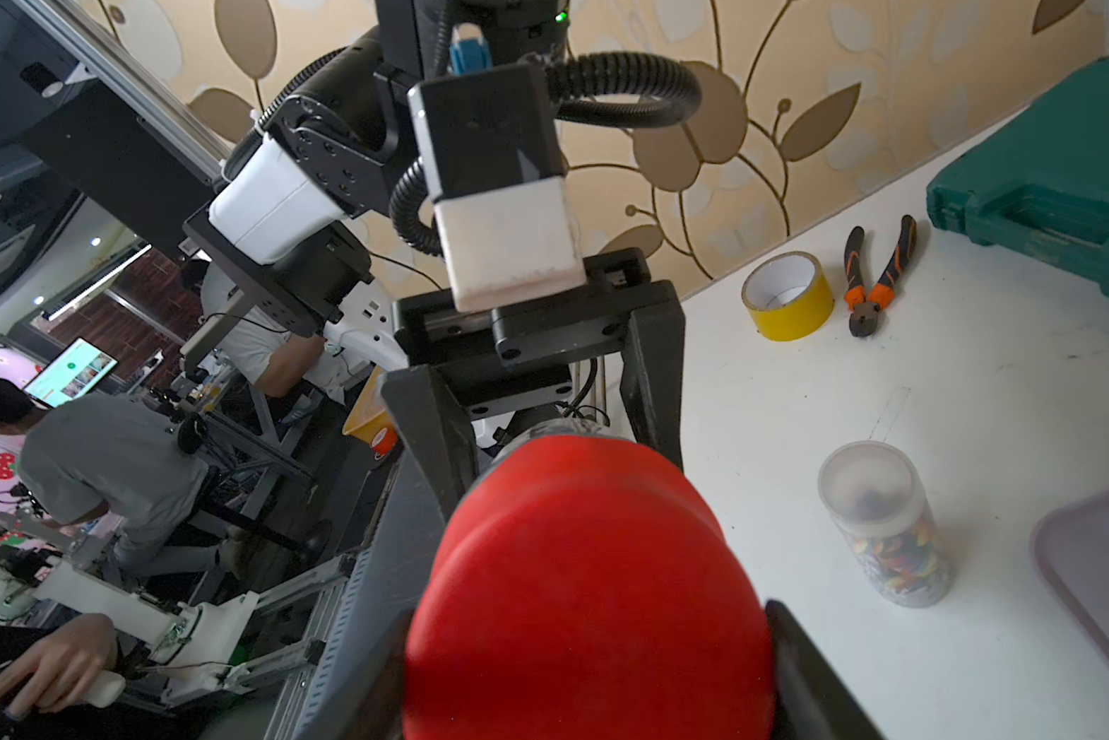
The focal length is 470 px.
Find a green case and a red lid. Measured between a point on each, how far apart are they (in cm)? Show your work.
Green case: at (1100, 186), depth ≈ 37.3 cm
Red lid: at (591, 654), depth ≈ 7.4 cm
Gap in the image plane ≈ 44.9 cm
Depth gap = 37.3 - 7.4 = 29.9 cm
Distance = √(gap in the image plane² + depth gap²) = √(44.9² + 29.9²) = 53.9 cm
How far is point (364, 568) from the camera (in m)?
0.82
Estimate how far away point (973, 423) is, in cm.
38.0
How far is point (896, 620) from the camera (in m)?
0.34
